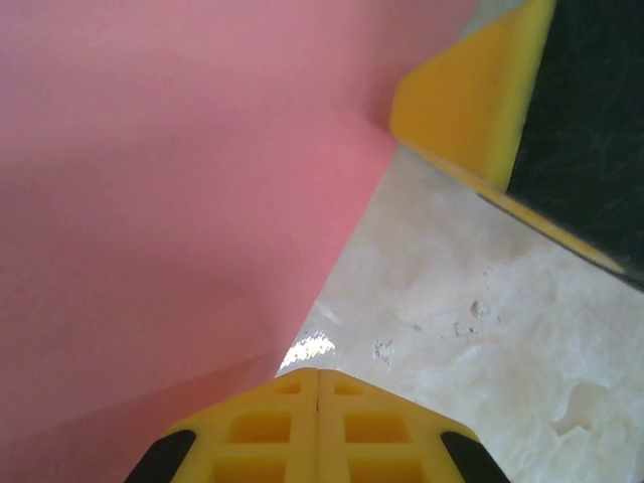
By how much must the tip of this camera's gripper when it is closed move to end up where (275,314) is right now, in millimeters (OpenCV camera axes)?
(-12, -14, 19)

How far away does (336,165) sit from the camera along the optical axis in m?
0.12

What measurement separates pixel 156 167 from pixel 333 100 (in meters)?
0.05

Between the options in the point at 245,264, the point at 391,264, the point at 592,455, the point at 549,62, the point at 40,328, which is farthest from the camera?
the point at 592,455

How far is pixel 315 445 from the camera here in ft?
0.20

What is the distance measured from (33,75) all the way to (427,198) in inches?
4.42

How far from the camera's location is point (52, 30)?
0.08 meters

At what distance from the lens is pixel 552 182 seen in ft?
0.21

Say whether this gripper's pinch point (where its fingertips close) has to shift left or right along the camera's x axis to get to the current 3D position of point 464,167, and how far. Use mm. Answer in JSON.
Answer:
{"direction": "right", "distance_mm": 26}

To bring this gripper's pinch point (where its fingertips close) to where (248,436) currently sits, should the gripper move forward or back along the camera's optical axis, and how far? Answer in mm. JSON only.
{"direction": "back", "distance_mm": 21}

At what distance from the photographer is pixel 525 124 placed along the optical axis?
6.4 cm

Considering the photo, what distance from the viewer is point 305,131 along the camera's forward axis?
0.11 metres

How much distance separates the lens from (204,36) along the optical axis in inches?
3.79

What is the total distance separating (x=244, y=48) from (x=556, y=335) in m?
0.18

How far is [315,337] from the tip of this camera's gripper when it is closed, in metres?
0.03

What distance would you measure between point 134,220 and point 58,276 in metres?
0.02

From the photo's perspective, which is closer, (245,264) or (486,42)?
(486,42)

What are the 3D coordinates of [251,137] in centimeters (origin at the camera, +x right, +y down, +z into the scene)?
(-1.7, -2.8, 10.4)

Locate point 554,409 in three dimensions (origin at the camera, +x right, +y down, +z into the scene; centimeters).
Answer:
(11.3, 7.8, 18.5)

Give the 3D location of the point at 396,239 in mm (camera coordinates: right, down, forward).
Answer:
(27, -2, 131)

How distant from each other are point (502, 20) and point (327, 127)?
0.06 meters

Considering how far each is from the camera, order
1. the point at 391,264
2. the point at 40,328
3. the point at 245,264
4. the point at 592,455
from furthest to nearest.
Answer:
the point at 592,455 → the point at 391,264 → the point at 245,264 → the point at 40,328

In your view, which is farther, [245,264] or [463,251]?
[463,251]

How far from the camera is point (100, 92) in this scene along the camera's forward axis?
0.287 ft

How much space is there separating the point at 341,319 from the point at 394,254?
0.03m

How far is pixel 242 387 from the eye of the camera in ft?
0.36
